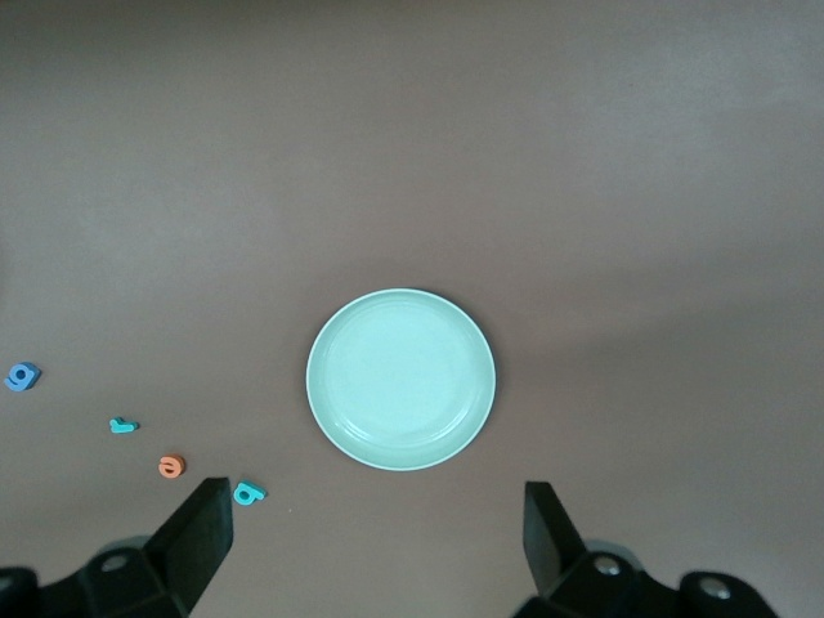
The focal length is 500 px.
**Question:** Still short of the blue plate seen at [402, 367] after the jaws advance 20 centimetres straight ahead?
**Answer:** yes

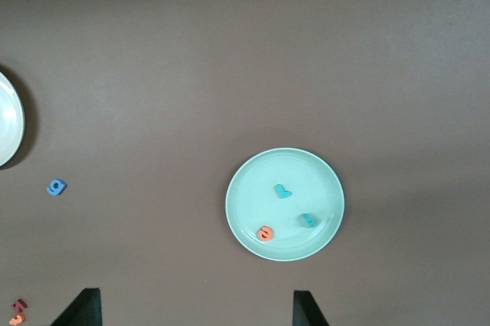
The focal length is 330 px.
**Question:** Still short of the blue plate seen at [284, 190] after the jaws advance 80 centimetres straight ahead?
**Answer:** no

